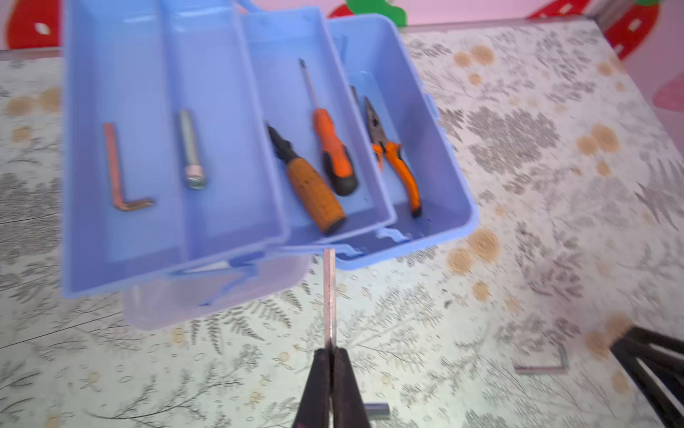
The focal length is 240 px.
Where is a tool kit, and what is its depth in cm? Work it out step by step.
Location: (222, 104)
Endpoints: (65, 164), (457, 164)
Span in pixels = 457 - 65 = 392 px
Actual span ~ 30.8 cm
Distance = focal length * actual span / span in pixels = 240 * 30.8 / 392 = 18.9 cm
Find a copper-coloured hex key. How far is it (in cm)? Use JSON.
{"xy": [143, 202], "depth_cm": 16.1}
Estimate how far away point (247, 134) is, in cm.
18.4
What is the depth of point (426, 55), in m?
0.382
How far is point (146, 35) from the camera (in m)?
0.202
